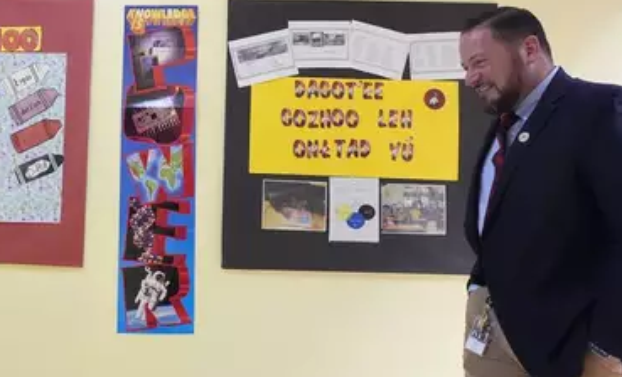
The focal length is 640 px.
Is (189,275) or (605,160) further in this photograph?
(189,275)

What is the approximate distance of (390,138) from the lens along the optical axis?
2.57 meters

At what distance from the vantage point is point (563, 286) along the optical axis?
1.37 meters

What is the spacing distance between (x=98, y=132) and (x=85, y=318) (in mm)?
752

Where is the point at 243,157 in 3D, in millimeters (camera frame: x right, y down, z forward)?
(-269, -124, 2561)

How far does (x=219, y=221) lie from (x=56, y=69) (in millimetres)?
912

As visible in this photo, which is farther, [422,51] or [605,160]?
[422,51]

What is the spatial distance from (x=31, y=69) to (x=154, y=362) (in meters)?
1.28

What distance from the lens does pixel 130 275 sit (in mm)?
2539

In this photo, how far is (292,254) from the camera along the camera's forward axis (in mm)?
2546

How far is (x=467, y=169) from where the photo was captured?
8.45 feet

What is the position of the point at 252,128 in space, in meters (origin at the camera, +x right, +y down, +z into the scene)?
(-0.24, -0.24, 2.57)

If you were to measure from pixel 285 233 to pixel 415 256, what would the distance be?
52 cm

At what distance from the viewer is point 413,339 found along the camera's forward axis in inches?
100

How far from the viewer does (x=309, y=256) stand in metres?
2.55

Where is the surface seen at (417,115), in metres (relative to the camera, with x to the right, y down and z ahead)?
(0.42, -0.29, 2.58)

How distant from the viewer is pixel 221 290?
2.54 meters

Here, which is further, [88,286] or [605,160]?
[88,286]

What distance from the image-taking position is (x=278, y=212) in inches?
100

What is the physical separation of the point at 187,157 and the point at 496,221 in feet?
4.73

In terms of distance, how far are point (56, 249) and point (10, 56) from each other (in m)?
0.81
